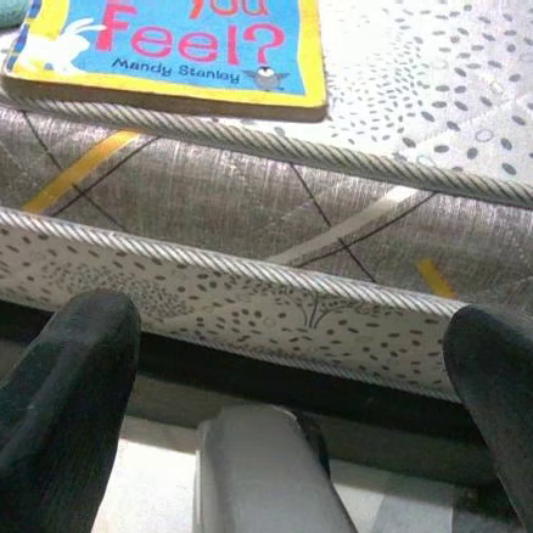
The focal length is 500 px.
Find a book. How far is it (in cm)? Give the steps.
Pixel: (213, 57)
Endpoints: (6, 60), (321, 60)
Apparent size = 321 - 6 = 315 px
Actual size: about 17.5 cm
Distance from the camera = focal length * actual size / apparent size = 500 * 17.5 / 315 = 27.8 cm
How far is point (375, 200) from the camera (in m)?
0.258
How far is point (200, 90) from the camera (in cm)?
26.8
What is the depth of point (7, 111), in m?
0.273
